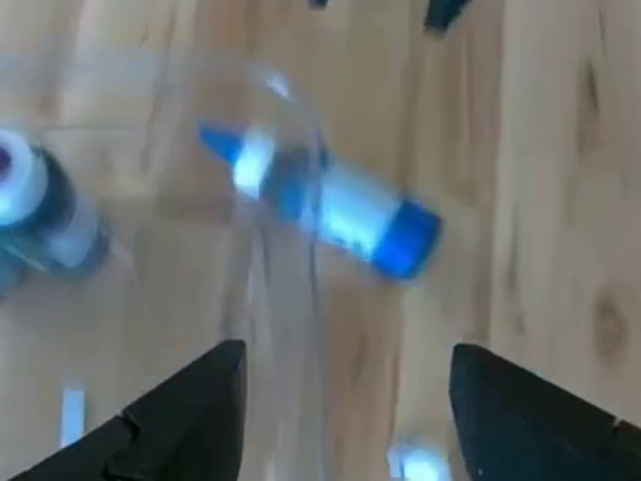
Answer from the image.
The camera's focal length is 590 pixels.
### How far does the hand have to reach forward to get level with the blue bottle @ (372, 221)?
About 6.2 inches.

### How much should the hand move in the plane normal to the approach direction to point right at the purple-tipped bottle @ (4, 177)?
Shift 4.1 inches left and 0.8 inches up.

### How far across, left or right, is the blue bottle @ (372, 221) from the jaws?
That's 0.7 inches right.

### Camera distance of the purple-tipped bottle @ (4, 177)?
Somewhere near 7.2 inches.

